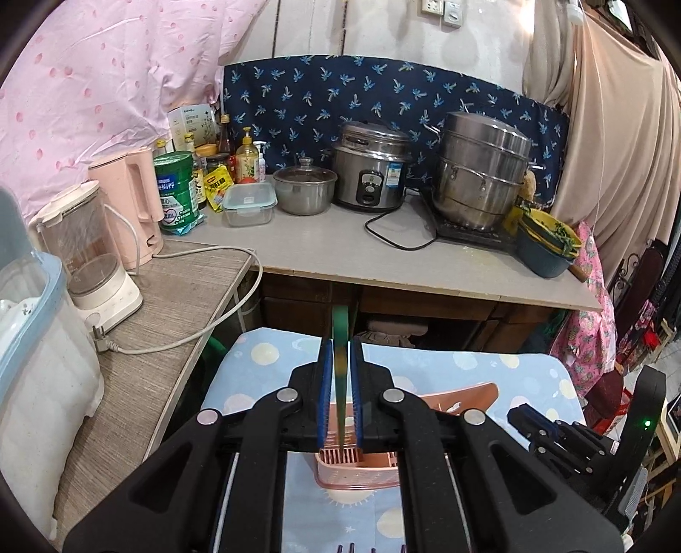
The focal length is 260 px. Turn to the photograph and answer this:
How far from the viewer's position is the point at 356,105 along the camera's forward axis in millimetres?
811

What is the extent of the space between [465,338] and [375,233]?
53.8 centimetres

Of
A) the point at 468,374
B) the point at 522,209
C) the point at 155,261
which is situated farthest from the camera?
the point at 522,209

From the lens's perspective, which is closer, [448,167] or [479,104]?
[448,167]

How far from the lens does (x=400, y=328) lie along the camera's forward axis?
3.529 ft

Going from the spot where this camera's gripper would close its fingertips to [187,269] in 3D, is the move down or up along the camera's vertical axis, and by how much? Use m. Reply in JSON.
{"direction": "up", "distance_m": 0.048}

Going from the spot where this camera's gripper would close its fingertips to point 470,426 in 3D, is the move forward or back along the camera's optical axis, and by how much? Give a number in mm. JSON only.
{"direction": "back", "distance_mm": 73}

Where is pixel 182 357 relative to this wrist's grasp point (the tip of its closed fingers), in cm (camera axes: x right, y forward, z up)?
(-22.0, 17.2, -7.9)

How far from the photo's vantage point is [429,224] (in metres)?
0.781

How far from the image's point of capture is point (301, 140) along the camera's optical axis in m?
0.940

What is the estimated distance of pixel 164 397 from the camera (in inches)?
9.80

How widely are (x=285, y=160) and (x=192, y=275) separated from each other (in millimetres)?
757

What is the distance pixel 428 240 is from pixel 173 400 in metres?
0.677

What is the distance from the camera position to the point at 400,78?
0.722 metres

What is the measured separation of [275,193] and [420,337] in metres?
0.874

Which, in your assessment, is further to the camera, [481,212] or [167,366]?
[481,212]

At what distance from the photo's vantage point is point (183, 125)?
0.655 m

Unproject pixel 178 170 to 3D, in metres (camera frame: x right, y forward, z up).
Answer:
(-0.392, 0.506, 0.255)

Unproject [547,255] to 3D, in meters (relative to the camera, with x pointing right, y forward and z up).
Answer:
(0.578, 0.566, 0.059)

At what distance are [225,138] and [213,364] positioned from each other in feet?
2.434

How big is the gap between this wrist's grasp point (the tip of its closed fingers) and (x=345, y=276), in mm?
402

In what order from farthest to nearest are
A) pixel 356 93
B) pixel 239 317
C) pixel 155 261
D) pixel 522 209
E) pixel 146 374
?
1. pixel 356 93
2. pixel 522 209
3. pixel 239 317
4. pixel 155 261
5. pixel 146 374

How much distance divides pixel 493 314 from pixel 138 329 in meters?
0.919

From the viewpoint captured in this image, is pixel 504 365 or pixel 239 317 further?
pixel 239 317

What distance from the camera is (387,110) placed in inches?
31.83

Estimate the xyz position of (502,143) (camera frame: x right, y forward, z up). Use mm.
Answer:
(408, 508, 334)

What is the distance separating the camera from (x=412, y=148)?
0.906m
